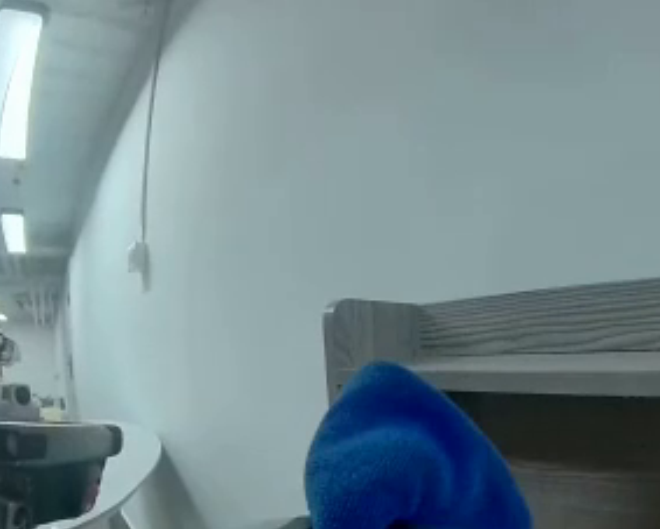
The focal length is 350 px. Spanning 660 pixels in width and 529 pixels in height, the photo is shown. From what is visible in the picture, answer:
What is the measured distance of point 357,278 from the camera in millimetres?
441

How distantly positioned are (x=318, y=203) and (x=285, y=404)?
0.317 metres

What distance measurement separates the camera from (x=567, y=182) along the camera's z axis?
0.272 meters

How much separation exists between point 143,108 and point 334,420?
5.676 feet

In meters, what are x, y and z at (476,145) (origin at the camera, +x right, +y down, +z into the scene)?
(0.144, -0.125, 0.343)

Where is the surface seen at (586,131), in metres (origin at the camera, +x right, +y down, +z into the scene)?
(0.215, -0.127, 0.264)

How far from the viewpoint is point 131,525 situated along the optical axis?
4.670 ft

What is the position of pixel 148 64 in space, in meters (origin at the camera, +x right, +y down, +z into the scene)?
(-0.835, -0.962, 1.535)

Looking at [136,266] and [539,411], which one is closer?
[539,411]

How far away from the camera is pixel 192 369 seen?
818 millimetres

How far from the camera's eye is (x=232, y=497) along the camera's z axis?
65.3 cm

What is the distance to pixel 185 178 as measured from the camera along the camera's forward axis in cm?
94.7

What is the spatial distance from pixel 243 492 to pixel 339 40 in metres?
0.841

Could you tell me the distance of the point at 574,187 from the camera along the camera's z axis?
0.267 meters

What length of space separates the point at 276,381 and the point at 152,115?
1.240 meters

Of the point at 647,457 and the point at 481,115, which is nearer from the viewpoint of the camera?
the point at 647,457

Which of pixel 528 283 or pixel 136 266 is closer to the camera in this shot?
pixel 528 283

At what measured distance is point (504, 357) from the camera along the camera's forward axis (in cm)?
24.9

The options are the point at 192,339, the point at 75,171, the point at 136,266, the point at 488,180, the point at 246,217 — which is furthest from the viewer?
the point at 75,171

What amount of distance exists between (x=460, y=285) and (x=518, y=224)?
0.262ft

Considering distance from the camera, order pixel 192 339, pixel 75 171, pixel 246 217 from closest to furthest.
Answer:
1. pixel 246 217
2. pixel 192 339
3. pixel 75 171

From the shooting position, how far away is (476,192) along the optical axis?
0.336 m

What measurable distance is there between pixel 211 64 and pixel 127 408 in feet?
4.319
